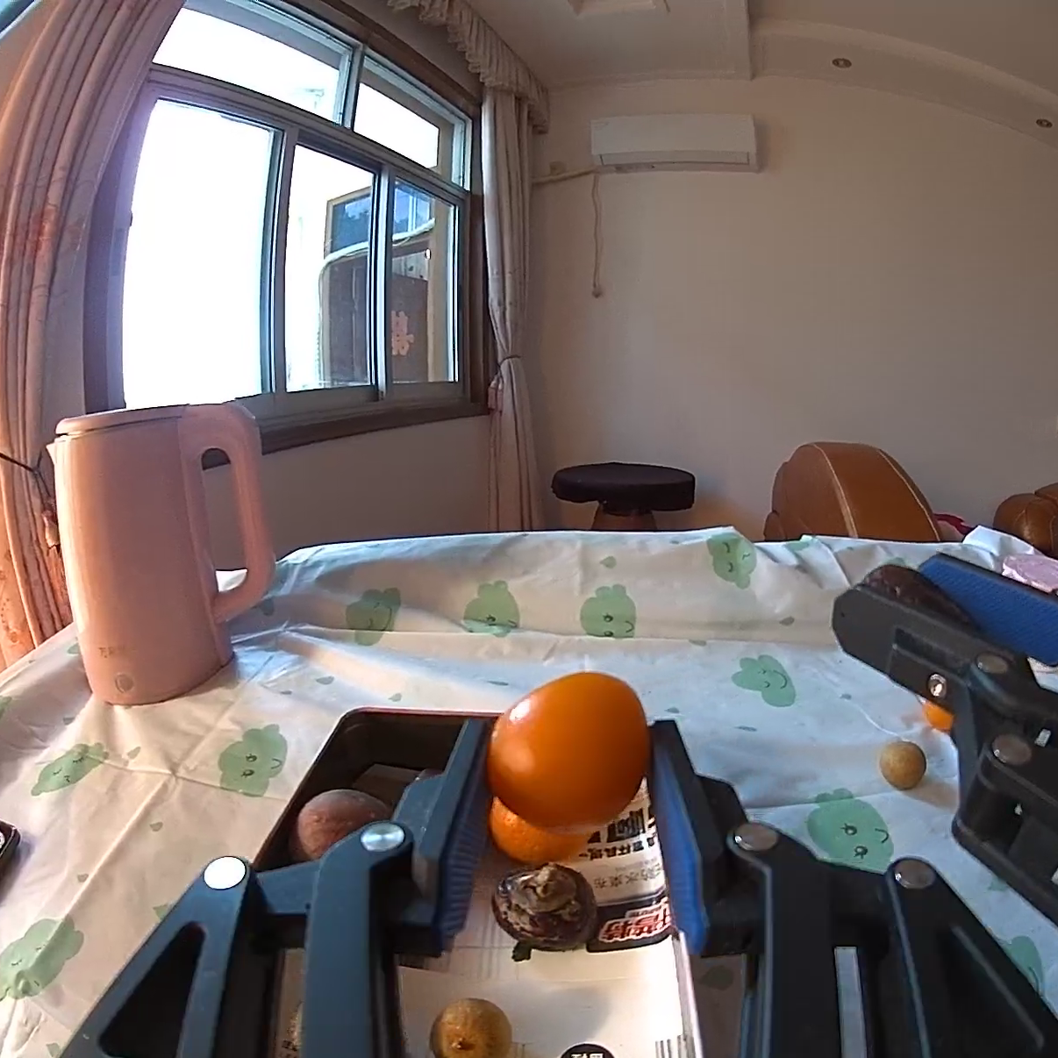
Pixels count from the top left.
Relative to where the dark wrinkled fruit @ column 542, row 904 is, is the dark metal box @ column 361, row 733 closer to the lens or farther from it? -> farther
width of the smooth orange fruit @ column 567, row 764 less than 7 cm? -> yes
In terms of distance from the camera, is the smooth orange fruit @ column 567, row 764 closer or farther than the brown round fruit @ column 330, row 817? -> closer
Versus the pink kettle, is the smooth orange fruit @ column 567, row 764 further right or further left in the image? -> right
